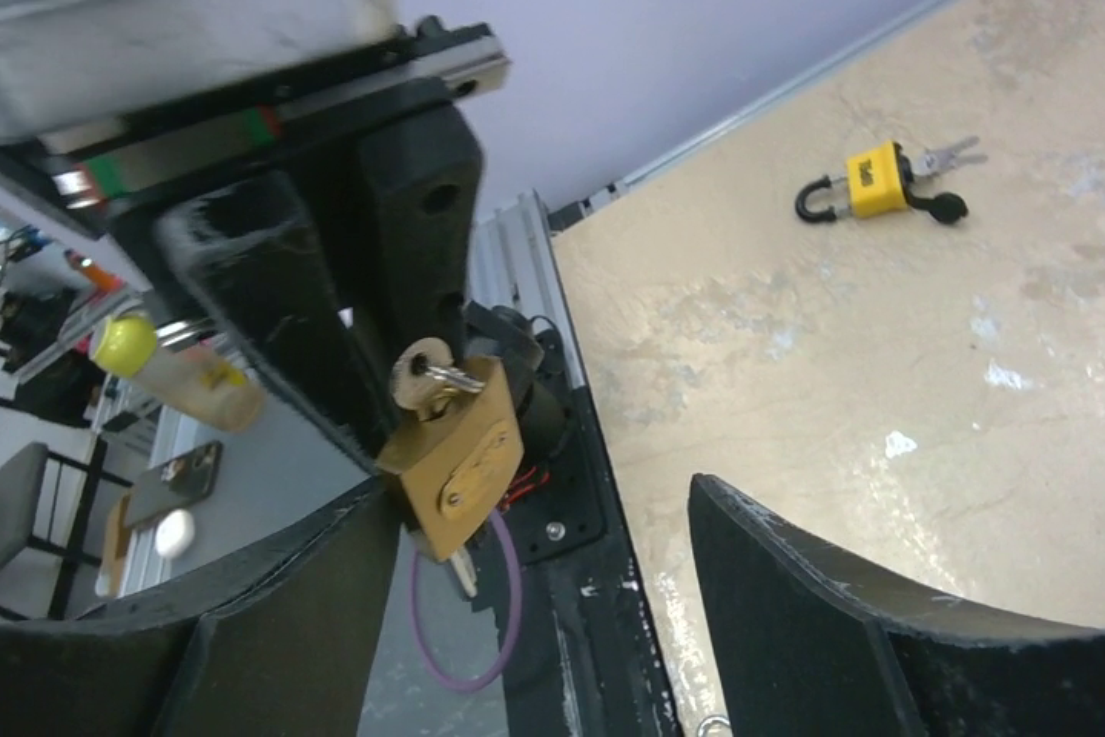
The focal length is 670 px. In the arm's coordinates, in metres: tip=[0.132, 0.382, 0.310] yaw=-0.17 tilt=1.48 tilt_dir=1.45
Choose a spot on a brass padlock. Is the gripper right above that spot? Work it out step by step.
Brass padlock: pixel (448, 459)
Where the gripper would land: (820, 716)
Offset right in the picture ≈ -0.015 m
Offset up in the picture ≈ 0.007 m
Picture right, in the arm's axes = (cos(yaw), sin(yaw)) = (cos(-0.17), sin(-0.17)) = (0.986, -0.169)
Picture up, in the arm's axes = (-sin(yaw), cos(yaw)) = (0.169, 0.986)
Move = offset right * picture right + offset up * picture up = -0.015 * (0.986, -0.169) + 0.007 * (0.169, 0.986) = (-0.014, 0.009) m
New position = tip + move = (0.132, 0.382) + (-0.014, 0.009) = (0.118, 0.391) m
Length of the move = sqrt((-0.014)^2 + 0.009^2) = 0.017 m
Lined up (within 0.02 m)? 0.017 < 0.02, so yes
